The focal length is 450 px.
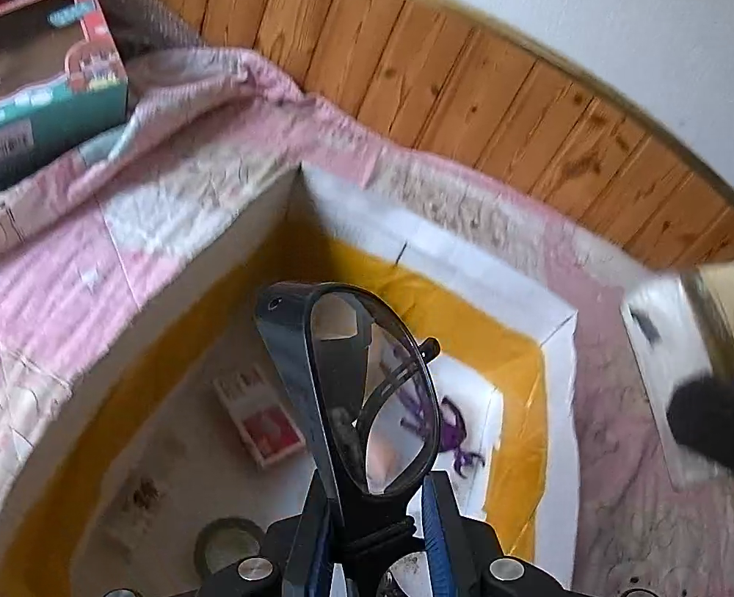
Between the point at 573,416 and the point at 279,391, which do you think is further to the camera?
the point at 279,391

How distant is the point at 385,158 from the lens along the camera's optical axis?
1.962ft

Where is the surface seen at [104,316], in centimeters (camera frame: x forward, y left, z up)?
(30.6, 20.1, -0.8)

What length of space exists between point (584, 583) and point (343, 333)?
32.0 cm

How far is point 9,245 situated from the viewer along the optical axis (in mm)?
306

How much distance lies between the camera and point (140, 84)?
510 mm

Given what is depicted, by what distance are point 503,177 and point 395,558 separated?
24.24 inches

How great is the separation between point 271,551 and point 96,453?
0.487 ft

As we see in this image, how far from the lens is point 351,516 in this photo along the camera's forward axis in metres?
0.100

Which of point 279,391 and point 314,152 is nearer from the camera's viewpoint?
point 279,391

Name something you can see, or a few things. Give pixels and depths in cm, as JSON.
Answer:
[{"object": "box", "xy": [202, 251], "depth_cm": 21.5}]

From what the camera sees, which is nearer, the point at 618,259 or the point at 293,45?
the point at 293,45

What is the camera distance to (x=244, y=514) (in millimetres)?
246

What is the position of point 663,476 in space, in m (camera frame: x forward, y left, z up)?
(0.388, -0.327, -0.184)

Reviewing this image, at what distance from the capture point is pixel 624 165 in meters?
0.559

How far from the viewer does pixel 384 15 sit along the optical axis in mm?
514

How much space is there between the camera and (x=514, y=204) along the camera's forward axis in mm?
617

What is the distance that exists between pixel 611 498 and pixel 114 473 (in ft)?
1.328
